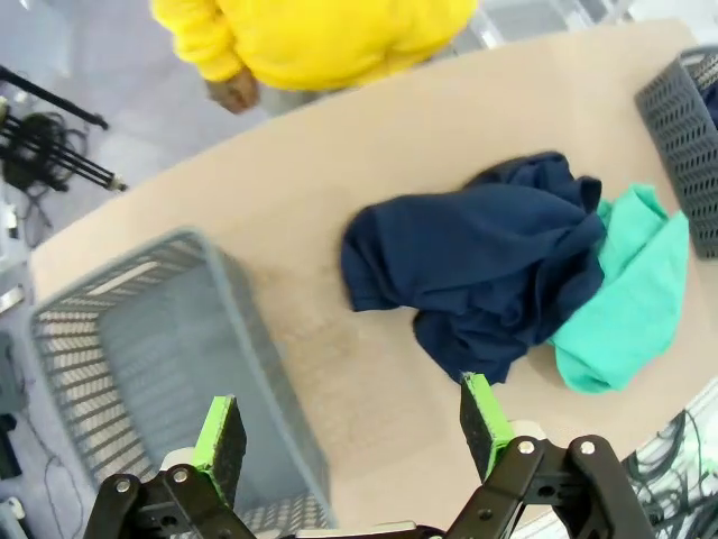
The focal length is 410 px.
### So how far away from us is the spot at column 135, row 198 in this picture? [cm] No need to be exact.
44

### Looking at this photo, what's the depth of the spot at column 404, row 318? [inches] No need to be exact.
17

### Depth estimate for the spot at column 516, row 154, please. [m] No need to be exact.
0.46

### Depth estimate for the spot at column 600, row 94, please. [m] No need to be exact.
0.47

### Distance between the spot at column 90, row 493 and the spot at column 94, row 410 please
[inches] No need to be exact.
56

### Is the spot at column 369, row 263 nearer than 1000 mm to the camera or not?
Yes.

